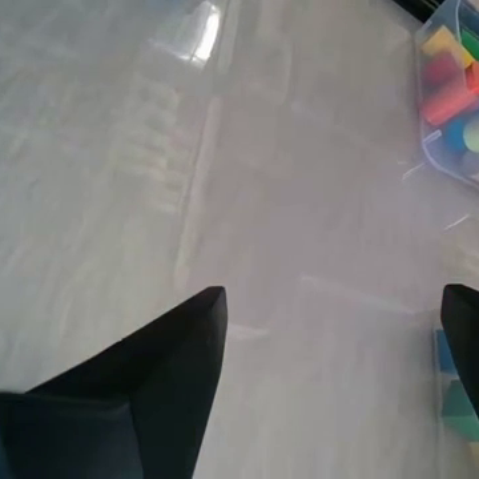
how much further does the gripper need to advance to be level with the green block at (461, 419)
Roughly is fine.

approximately 137 mm

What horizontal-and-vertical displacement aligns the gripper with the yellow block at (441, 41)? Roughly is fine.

137 mm right, 89 mm up

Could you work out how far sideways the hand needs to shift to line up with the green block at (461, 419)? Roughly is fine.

107 mm right

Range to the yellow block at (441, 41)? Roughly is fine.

approximately 418 mm

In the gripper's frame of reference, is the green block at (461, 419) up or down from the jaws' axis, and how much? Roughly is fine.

164 mm down

